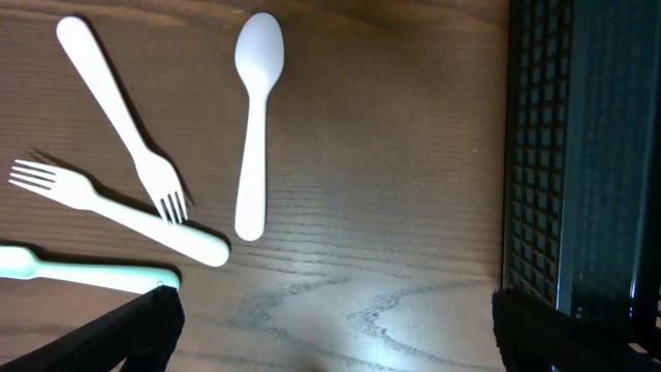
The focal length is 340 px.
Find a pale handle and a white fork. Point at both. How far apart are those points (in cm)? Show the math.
Pale handle: pixel (251, 195), depth ≈ 24.7 cm
White fork: pixel (65, 186), depth ≈ 24.4 cm
Offset in the image plane ≈ 13.7 cm
Depth offset = 24.7 − 24.4 = 0.3 cm
Straight-line distance = √(offset in the image plane² + depth offset²) = √(13.7² + 0.3²) = 13.7 cm
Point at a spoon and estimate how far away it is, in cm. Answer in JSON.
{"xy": [136, 279], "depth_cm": 25.3}
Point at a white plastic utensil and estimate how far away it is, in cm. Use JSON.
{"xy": [260, 44], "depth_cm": 22.7}
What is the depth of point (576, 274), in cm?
25.1
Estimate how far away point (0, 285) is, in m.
0.261
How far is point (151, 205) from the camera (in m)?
0.251
